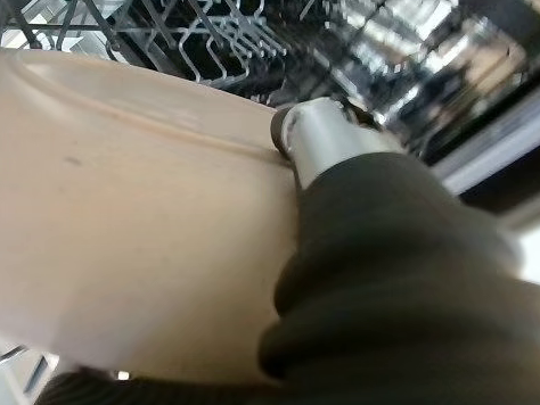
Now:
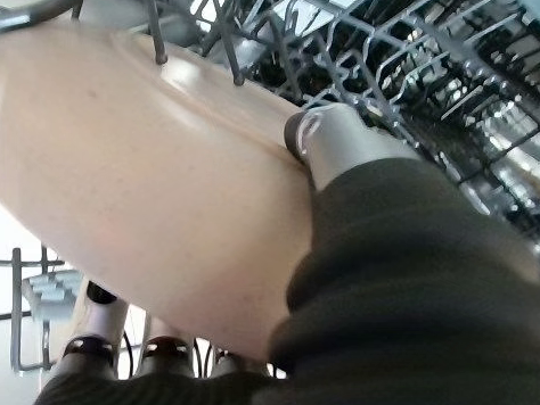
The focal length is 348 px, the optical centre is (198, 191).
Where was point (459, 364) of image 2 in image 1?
on the gripper
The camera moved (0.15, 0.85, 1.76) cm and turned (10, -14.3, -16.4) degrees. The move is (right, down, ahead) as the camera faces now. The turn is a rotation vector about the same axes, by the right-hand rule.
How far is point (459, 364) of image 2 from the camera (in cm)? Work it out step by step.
Match in image 1: it moves with the camera, so can't triangulate
Depth by eye ≈ 3.8 cm
